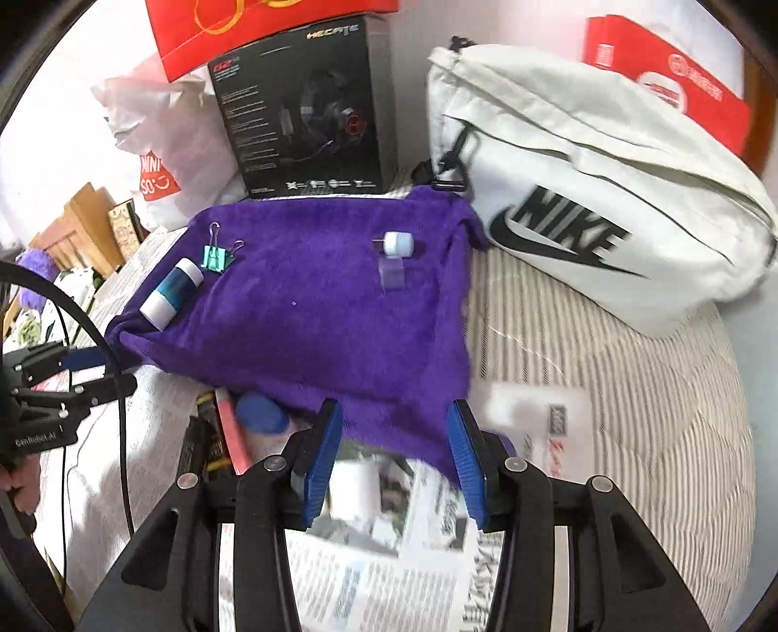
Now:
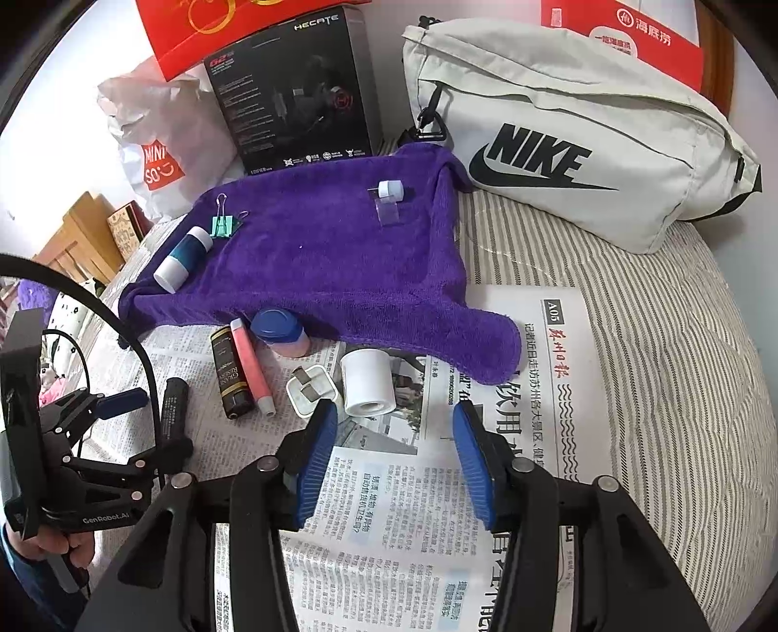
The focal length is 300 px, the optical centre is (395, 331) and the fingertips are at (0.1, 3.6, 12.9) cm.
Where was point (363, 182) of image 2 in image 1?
[369, 227]
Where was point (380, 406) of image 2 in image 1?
[365, 508]
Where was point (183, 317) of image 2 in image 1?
[168, 365]
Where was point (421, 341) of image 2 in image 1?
[413, 451]
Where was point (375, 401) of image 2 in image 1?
[361, 504]
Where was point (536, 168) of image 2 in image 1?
[563, 241]
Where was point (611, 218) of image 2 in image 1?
[635, 304]
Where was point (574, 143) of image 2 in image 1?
[612, 220]
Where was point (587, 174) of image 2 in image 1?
[619, 258]
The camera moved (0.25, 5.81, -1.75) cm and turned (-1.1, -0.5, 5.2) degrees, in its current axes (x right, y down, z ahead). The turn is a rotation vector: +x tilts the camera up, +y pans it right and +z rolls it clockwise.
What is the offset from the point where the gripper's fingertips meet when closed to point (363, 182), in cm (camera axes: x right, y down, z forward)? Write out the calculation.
Same point in image 1: (369, 227)
Lens distortion: too large to triangulate
Depth ≈ 30.0 cm
Right of the camera ≈ -3.6 cm
Down from the camera ≈ -16.5 cm
From the fingertips = (right, down, depth) - fingertips = (-3.6, -16.5, 30.0) - (0.1, 3.6, 12.9) = (-3.7, -20.1, 17.1) cm
Between the fingers? no
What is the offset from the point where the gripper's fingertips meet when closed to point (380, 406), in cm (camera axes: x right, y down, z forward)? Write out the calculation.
Same point in image 1: (365, 508)
Lens distortion: too large to triangulate
Depth ≈ 16.4 cm
Right of the camera = (x - centre x) × depth / focal length = (380 - 395) × 16.4 / 300 = -0.8 cm
Down from the camera = (y - centre y) × depth / focal length = (406 - 331) × 16.4 / 300 = 4.1 cm
From the fingertips = (right, down, depth) - fingertips = (-0.8, 4.1, 16.4) - (0.1, 3.6, 12.9) = (-0.9, 0.5, 3.5) cm
Between the fingers? no
